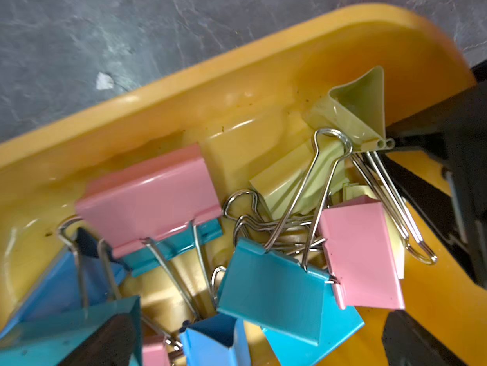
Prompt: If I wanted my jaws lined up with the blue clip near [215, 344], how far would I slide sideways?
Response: Left 21 mm.

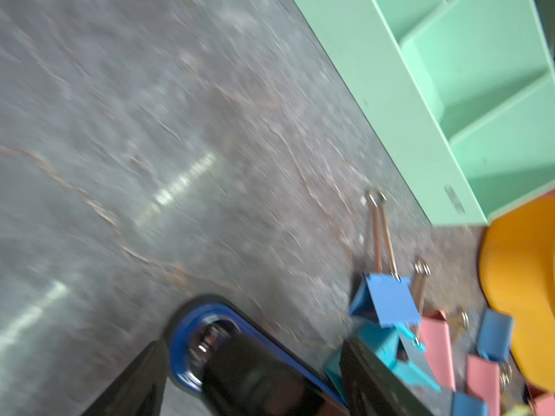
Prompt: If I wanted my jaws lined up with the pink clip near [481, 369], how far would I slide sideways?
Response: Right 237 mm.

